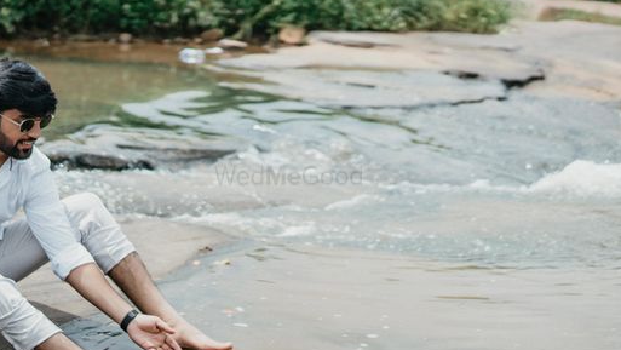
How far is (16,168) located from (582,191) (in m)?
3.98

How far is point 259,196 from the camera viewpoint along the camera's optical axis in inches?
240

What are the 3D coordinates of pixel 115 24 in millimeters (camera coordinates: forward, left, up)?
(11988, 2180, 1679)

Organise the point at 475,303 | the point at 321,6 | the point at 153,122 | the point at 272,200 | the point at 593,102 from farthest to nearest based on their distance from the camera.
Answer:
1. the point at 321,6
2. the point at 593,102
3. the point at 153,122
4. the point at 272,200
5. the point at 475,303

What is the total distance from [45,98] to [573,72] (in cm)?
801

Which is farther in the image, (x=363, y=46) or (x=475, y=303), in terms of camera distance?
(x=363, y=46)

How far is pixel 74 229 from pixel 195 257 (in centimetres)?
107

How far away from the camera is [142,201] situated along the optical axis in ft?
19.4

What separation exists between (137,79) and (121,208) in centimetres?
371

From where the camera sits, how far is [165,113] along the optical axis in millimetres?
7948

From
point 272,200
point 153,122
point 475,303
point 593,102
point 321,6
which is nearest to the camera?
point 475,303

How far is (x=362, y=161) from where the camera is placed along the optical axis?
23.0 ft

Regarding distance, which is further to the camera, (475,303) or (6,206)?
(475,303)

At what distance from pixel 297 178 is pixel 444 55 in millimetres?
4493

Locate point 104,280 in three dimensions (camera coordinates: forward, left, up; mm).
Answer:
(3625, 696, -356)

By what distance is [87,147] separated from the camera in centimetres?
668

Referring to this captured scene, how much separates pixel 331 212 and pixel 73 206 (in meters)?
2.29

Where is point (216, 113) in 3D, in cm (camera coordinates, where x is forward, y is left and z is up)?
(798, 70, 46)

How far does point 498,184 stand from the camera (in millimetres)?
6788

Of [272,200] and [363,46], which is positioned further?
[363,46]

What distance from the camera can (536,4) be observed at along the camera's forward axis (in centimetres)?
1519

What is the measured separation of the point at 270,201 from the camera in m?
6.02

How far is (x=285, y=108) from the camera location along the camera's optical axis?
8209mm
